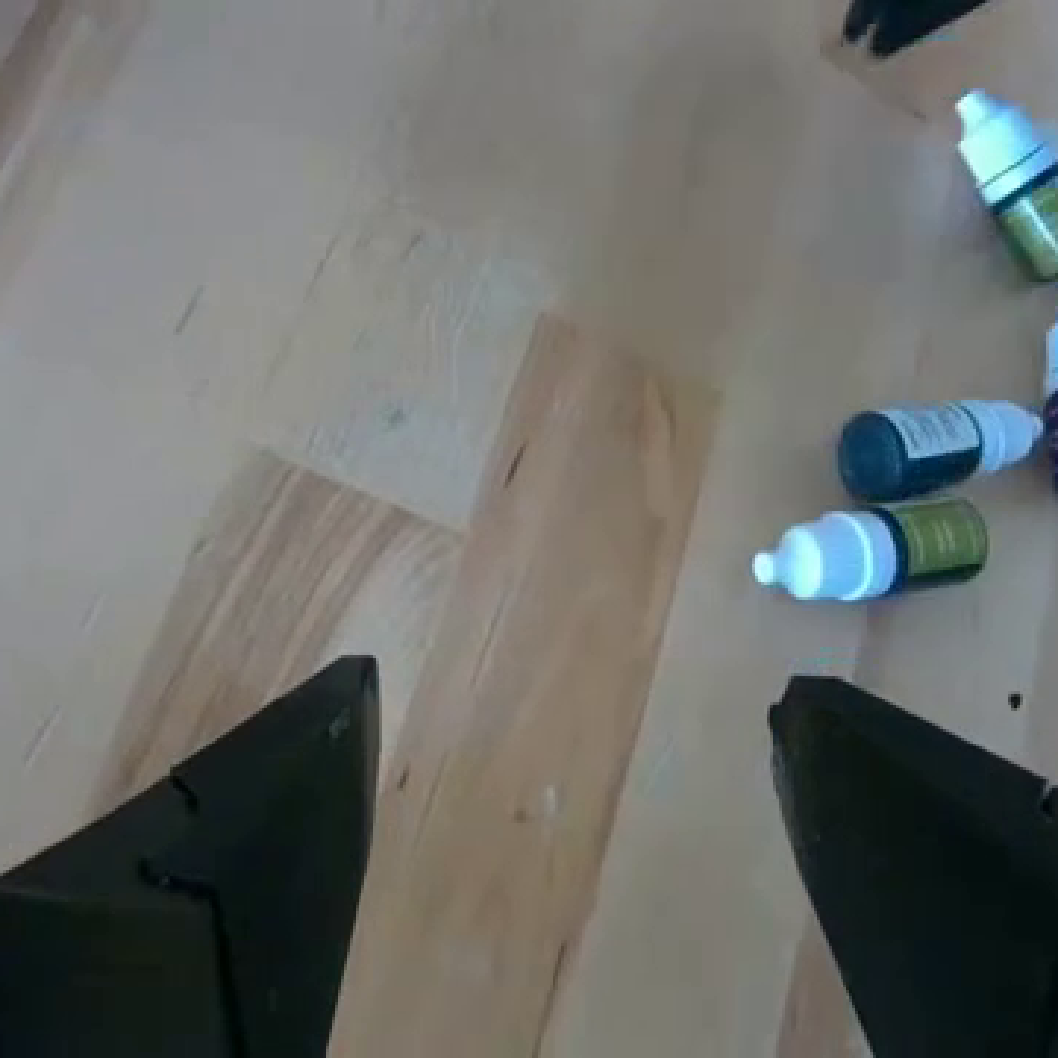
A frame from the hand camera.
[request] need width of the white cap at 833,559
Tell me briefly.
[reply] About 15 millimetres.
